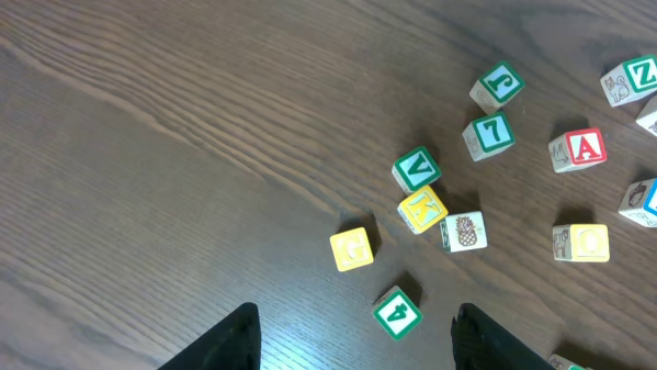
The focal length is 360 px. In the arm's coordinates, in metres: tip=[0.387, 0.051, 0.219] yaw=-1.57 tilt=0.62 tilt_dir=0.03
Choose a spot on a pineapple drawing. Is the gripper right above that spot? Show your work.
Pineapple drawing: pixel (464, 224)
Going straight down, the gripper lands at: (356, 276)
Gap right in the image ≈ 0.088 m
Gap up in the image ≈ 0.045 m
Image right, in the arm's axes = (cos(yaw), sin(yaw)) = (cos(-1.57), sin(-1.57)) = (0.001, -1.000)
Image up, in the arm's axes = (-sin(yaw), cos(yaw)) = (1.000, 0.001)
Move = gap right * image right + gap up * image up = 0.088 * (0.001, -1.000) + 0.045 * (1.000, 0.001) = (0.045, -0.088) m
Goal = tip + move = (0.387, 0.051) + (0.045, -0.088) = (0.432, -0.037) m
Distance to move = sqrt(0.045^2 + (-0.088)^2) = 0.099 m
Lined up (within 0.02 m)? 0.099 >= 0.02, so no
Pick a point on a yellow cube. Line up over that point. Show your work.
Yellow cube: pixel (422, 210)
Going straight down, the gripper lands at: (356, 276)
Gap right in the image ≈ 0.054 m
Gap up in the image ≈ 0.056 m
Image right, in the arm's axes = (cos(yaw), sin(yaw)) = (cos(-1.57), sin(-1.57)) = (0.001, -1.000)
Image up, in the arm's axes = (-sin(yaw), cos(yaw)) = (1.000, 0.001)
Move = gap right * image right + gap up * image up = 0.054 * (0.001, -1.000) + 0.056 * (1.000, 0.001) = (0.056, -0.054) m
Goal = tip + move = (0.387, 0.051) + (0.056, -0.054) = (0.443, -0.003) m
Distance to move = sqrt(0.056^2 + (-0.054)^2) = 0.078 m
Already lined up (within 0.02 m)? 0.078 >= 0.02, so no
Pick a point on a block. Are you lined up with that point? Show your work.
Block: pixel (634, 78)
Going straight down, the gripper lands at: (356, 276)
Gap right in the image ≈ 0.237 m
Gap up in the image ≈ 0.171 m
Image right, in the arm's axes = (cos(yaw), sin(yaw)) = (cos(-1.57), sin(-1.57)) = (0.001, -1.000)
Image up, in the arm's axes = (-sin(yaw), cos(yaw)) = (1.000, 0.001)
Move = gap right * image right + gap up * image up = 0.237 * (0.001, -1.000) + 0.171 * (1.000, 0.001) = (0.171, -0.237) m
Goal = tip + move = (0.387, 0.051) + (0.171, -0.237) = (0.558, -0.186) m
Distance to move = sqrt(0.171^2 + (-0.237)^2) = 0.292 m
Lined up (within 0.02 m)? 0.292 >= 0.02, so no
